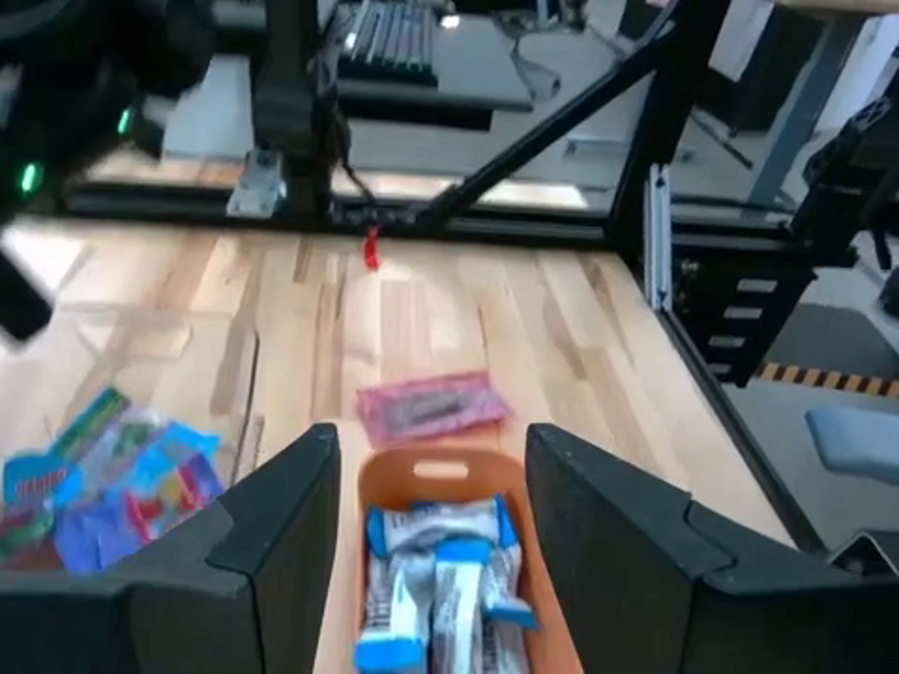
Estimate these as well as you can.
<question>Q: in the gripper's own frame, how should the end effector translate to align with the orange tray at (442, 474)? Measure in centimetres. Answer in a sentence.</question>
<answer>Go 2.8 centimeters to the right and 14.8 centimeters down.</answer>
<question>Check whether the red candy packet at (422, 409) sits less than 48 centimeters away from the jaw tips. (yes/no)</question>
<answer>Yes.</answer>
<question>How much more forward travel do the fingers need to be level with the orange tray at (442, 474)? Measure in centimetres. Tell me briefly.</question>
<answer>22.7 centimeters in the pointing direction.</answer>
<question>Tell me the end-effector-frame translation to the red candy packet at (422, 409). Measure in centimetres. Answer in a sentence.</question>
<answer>In the gripper's own frame, the offset from the fingertips to the red candy packet at (422, 409) is 2.1 centimeters to the right, 15.2 centimeters down and 32.5 centimeters forward.</answer>
